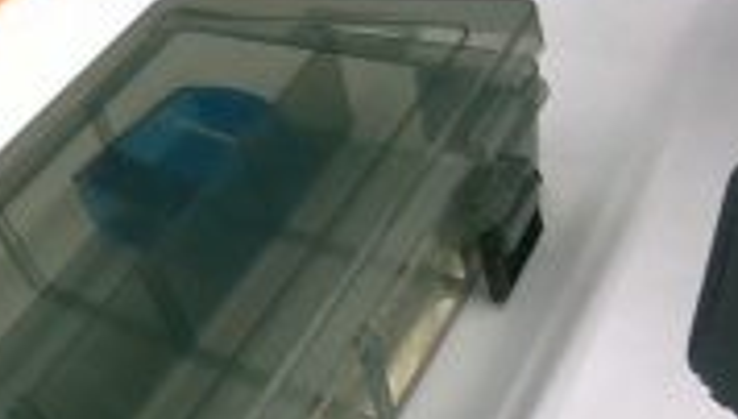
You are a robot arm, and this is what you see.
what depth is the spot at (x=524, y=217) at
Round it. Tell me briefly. Approximately 23 cm.
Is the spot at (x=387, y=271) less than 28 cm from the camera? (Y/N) Y.
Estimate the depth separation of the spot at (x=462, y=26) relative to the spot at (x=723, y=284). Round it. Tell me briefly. Looks like 15 cm.
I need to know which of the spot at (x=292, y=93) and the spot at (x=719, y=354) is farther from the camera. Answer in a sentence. The spot at (x=292, y=93) sits farther back.
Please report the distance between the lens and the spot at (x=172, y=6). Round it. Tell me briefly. 29 cm, roughly.
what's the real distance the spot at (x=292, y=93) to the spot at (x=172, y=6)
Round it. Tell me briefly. About 6 cm.
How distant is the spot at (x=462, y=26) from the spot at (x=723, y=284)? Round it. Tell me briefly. Around 16 cm, point to point.
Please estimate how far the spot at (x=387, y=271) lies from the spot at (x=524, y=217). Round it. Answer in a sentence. It comes to 5 cm.
